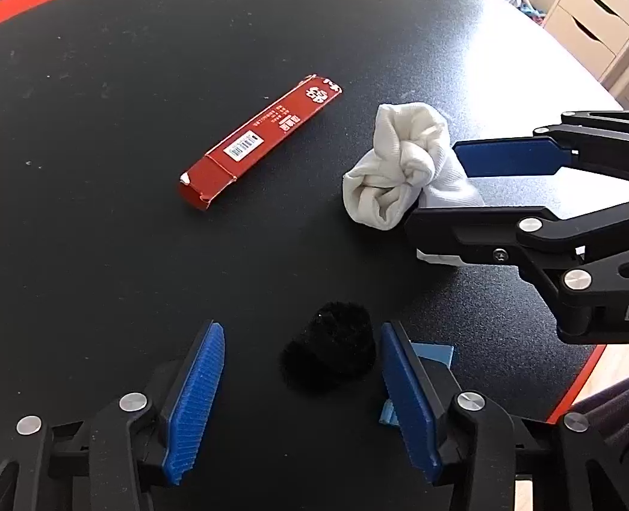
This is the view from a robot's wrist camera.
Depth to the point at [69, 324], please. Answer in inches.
4.5 inches.
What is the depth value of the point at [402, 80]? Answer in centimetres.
21.0 centimetres.
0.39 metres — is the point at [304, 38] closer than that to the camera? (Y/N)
Y.
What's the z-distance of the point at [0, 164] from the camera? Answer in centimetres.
13.5 centimetres.
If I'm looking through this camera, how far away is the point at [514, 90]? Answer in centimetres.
23.7 centimetres.
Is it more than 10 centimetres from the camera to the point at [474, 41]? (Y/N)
Y.
